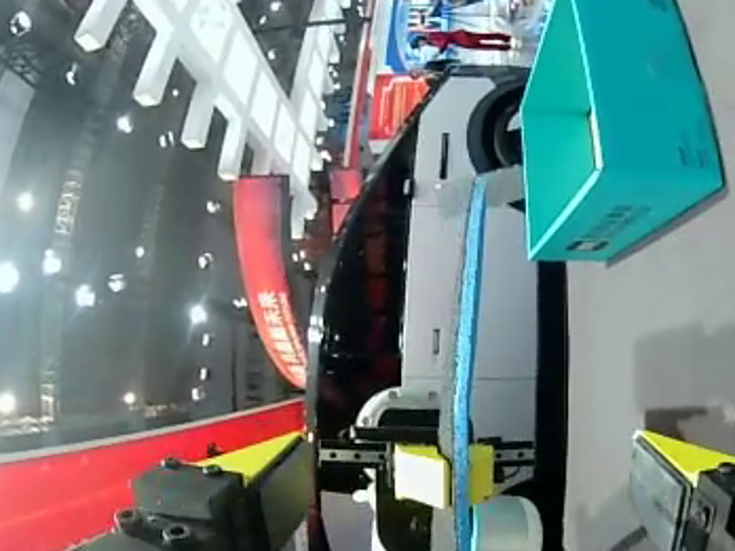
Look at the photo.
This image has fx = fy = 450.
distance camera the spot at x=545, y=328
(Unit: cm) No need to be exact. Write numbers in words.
two hundred fifty-seven centimetres
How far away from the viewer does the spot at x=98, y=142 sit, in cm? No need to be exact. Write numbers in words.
four hundred eighty-one centimetres
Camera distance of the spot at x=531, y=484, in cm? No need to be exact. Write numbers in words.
two hundred forty-two centimetres
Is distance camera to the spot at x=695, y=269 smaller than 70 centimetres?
yes
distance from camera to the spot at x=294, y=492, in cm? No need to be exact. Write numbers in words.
ten centimetres
